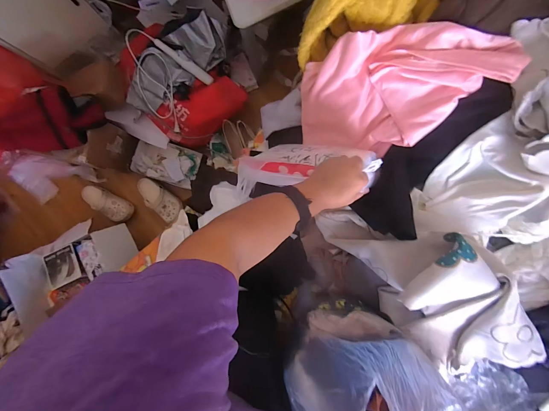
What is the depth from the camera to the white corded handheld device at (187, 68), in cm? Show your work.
Opposite edges: (128, 29), (210, 84)
Real span parallel to the image plane ~ 37.2 cm
Span in the image = sqrt((210 - 128)**2 + (84 - 29)**2) = 99 px
Focal length ~ 270 px
Distance = focal length * real span / span in the image = 270 * 37.2 / 99 = 101.5 cm
